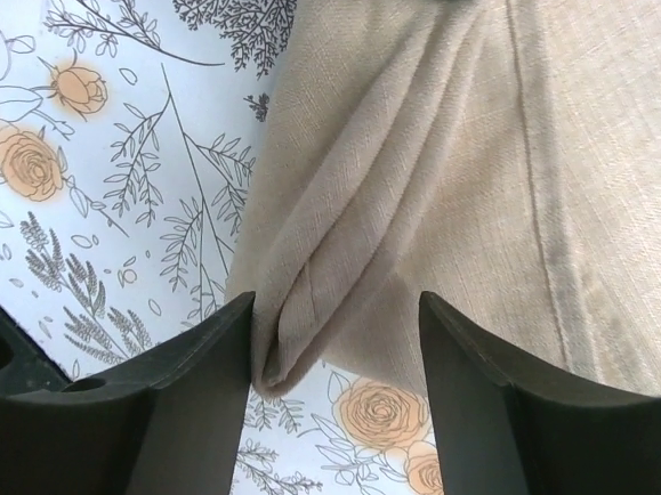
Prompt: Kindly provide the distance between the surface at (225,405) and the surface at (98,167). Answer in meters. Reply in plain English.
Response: My estimate is 0.115 m.

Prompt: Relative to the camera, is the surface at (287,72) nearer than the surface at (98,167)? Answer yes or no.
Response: yes

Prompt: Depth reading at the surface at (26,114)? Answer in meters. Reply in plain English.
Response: That's 0.171 m.

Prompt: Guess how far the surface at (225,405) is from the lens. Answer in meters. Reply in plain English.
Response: That's 0.108 m.

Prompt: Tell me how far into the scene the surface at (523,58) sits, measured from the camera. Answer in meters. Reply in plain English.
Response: The surface at (523,58) sits about 0.138 m away.

